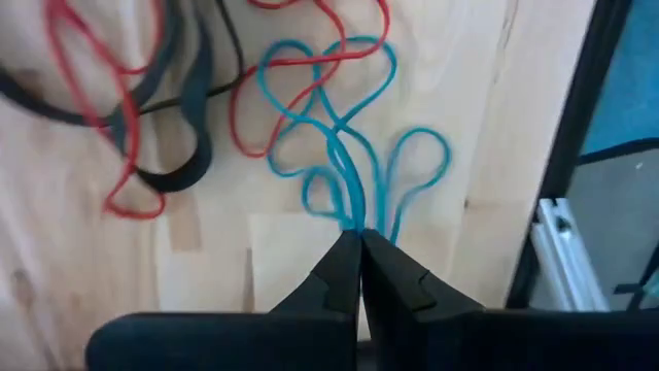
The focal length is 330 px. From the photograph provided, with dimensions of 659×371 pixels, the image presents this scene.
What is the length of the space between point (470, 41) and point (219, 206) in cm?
16.1

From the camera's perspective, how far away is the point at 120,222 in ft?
0.591

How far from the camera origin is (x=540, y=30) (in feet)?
0.583

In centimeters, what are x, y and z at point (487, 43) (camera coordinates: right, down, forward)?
(8.3, -7.7, 17.6)

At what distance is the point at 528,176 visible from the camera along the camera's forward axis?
21.4cm

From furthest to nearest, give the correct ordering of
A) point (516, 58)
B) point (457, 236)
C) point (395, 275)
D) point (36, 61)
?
point (457, 236) > point (516, 58) > point (36, 61) > point (395, 275)

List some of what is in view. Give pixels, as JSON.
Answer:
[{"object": "red band", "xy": [309, 62]}]

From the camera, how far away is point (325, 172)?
0.189 m

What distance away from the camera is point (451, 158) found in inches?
7.84

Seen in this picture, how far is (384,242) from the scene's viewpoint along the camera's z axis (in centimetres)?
9.4

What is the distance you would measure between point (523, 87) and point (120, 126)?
209 millimetres

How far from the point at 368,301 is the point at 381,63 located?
12.5 centimetres

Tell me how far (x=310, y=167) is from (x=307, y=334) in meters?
0.154

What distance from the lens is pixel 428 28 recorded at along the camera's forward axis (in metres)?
0.168

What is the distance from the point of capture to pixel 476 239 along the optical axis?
0.228 meters

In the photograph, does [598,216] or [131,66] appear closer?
[131,66]

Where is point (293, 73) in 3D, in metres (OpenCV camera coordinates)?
(-0.019, -0.057, 0.165)
